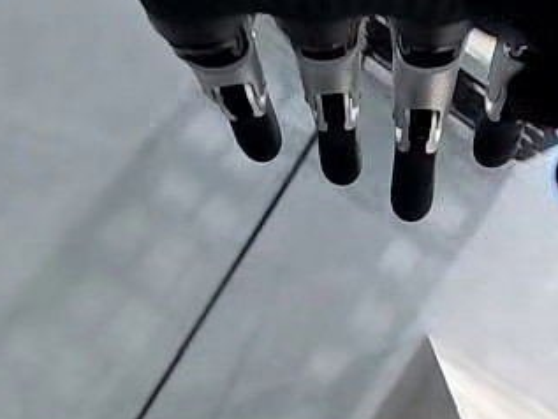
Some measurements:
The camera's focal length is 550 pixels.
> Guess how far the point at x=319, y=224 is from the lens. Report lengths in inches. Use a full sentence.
The point at x=319, y=224 is at a depth of 22 inches.
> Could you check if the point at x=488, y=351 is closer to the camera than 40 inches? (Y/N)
Y
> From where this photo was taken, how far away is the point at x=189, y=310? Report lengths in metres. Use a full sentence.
In this image, the depth of the point at x=189, y=310 is roughly 0.57 metres.
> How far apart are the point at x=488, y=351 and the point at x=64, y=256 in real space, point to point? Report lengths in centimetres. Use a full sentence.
The point at x=64, y=256 lies at a distance from the point at x=488, y=351 of about 44 centimetres.
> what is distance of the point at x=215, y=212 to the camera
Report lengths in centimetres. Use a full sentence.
The camera is separated from the point at x=215, y=212 by 58 centimetres.
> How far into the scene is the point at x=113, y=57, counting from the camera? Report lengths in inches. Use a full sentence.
Along the camera's viewing axis, the point at x=113, y=57 is 24 inches out.
